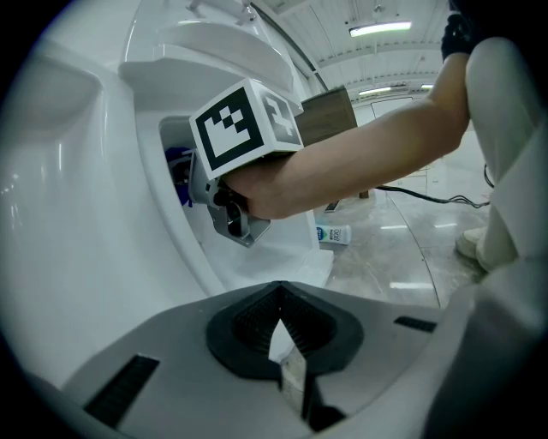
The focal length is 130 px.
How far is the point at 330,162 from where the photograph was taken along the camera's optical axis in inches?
4.18

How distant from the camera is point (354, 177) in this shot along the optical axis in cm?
10.5

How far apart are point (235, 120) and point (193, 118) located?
0.052m

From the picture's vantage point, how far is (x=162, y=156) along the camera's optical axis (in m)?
0.085

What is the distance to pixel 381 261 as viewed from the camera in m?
0.298

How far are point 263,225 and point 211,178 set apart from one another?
0.080 metres

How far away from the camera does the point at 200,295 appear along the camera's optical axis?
0.102 meters

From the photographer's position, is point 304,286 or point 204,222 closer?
point 304,286

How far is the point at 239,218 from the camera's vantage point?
0.145 metres

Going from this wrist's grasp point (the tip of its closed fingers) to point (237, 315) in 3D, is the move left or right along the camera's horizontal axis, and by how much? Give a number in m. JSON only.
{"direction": "left", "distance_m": 0.024}

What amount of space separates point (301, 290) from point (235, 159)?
112 millimetres

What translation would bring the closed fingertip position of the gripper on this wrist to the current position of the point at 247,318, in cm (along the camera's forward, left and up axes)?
(-6.1, 2.1, 0.9)

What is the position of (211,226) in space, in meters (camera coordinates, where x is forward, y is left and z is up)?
(0.279, 0.150, -0.019)

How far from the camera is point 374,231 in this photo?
433 millimetres

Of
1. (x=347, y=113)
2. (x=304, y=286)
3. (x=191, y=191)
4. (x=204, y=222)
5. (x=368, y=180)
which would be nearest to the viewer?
(x=304, y=286)

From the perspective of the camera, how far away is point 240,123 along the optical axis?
95mm

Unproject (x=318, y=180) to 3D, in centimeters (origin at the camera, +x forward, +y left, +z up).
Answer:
(11.1, -3.8, 3.4)

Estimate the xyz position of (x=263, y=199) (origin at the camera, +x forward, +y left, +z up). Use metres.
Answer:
(0.126, 0.013, 0.019)

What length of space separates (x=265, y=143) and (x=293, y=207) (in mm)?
64

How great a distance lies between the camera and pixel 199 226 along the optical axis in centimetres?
25.6

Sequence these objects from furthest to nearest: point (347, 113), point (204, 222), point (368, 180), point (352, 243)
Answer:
point (347, 113) → point (352, 243) → point (204, 222) → point (368, 180)

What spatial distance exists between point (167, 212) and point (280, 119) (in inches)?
5.18

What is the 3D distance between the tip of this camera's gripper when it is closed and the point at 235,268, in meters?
0.244

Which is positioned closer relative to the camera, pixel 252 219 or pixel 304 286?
pixel 304 286

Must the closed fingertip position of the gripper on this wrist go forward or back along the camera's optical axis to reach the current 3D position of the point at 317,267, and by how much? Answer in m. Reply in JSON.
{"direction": "forward", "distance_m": 0.182}

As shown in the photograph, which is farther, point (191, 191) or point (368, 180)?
point (191, 191)

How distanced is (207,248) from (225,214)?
0.172 metres
